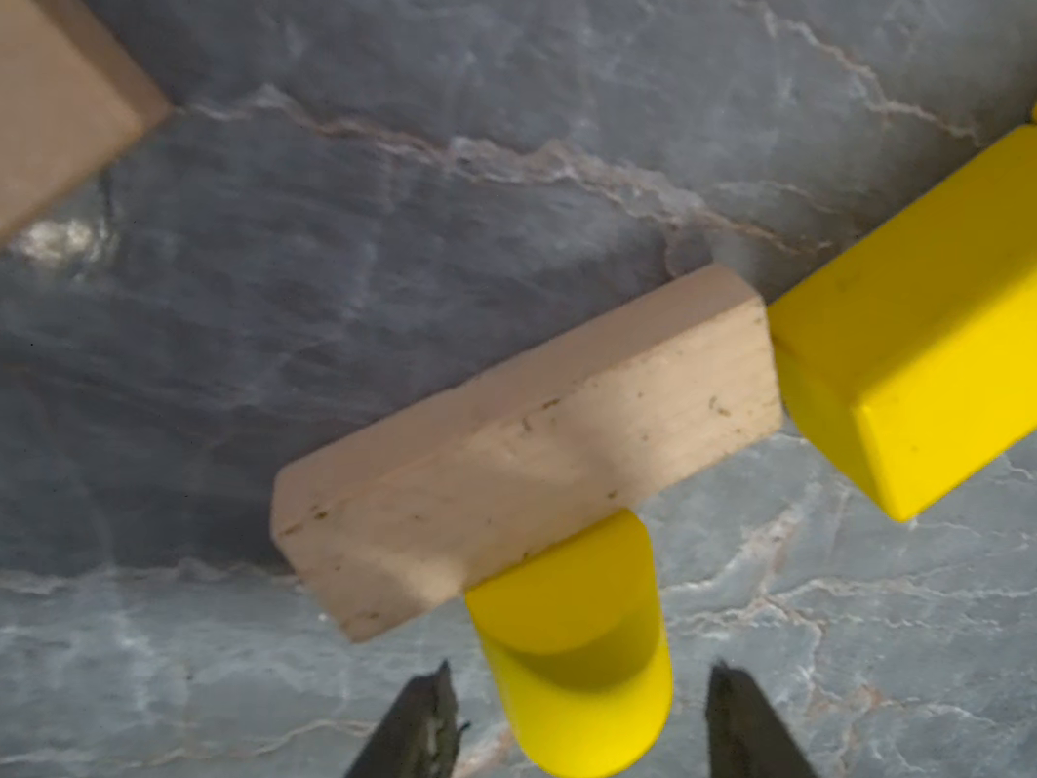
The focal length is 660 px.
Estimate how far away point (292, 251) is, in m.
0.087
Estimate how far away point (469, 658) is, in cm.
12.8
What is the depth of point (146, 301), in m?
0.084
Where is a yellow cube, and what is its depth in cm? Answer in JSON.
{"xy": [1021, 280], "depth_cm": 9.3}
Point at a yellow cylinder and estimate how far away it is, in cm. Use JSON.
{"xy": [567, 618], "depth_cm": 9.4}
